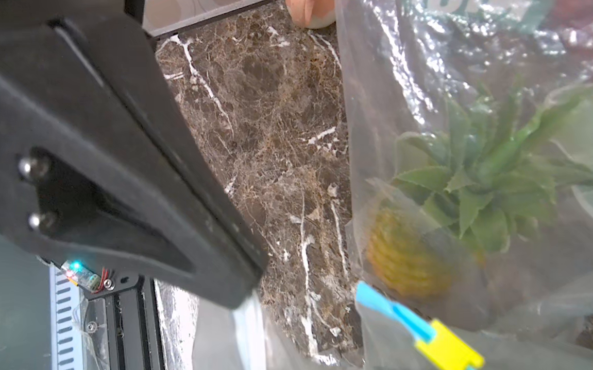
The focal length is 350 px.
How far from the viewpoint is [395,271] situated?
0.311 meters

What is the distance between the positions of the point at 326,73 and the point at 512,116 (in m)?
0.327

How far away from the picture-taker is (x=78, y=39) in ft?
0.275

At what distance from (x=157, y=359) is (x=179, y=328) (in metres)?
0.039

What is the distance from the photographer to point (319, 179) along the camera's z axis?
1.409 feet

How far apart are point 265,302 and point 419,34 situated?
28.7 cm

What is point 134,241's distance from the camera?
10.1 cm

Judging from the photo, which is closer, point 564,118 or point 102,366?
point 564,118

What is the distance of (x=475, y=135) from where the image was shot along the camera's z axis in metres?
0.197

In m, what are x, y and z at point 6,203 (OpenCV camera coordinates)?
(-0.082, 0.005, 0.089)

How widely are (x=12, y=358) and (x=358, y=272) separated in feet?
1.352

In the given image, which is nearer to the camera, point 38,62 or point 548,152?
point 38,62

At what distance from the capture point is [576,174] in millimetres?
196

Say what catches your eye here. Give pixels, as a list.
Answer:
- yellow slider (450, 352)

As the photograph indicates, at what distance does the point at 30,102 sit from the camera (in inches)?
2.71

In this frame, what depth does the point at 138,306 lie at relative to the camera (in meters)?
0.375

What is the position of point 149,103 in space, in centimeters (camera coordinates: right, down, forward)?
(-4.0, -2.0, 9.1)

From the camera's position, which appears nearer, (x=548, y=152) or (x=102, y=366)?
(x=548, y=152)
